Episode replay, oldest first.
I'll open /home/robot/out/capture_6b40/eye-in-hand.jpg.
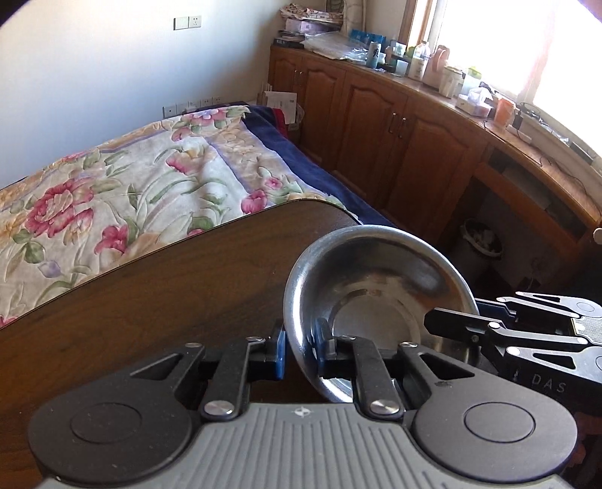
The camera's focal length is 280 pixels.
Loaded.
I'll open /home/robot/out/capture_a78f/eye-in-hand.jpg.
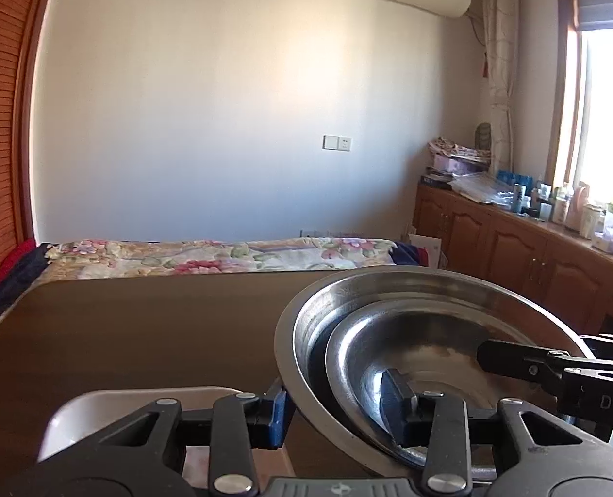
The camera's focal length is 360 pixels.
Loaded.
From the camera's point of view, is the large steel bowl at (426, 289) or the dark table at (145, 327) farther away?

dark table

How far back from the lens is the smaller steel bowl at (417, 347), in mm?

203

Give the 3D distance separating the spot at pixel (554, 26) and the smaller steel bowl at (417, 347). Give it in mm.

2177

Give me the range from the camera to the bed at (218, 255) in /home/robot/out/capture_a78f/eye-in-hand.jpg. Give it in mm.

1285

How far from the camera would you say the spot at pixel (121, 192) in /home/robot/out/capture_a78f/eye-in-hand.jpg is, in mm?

1868

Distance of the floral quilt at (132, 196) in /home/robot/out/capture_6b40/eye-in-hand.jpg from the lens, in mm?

629

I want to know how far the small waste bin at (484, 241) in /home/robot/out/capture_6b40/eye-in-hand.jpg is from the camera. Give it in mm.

1128

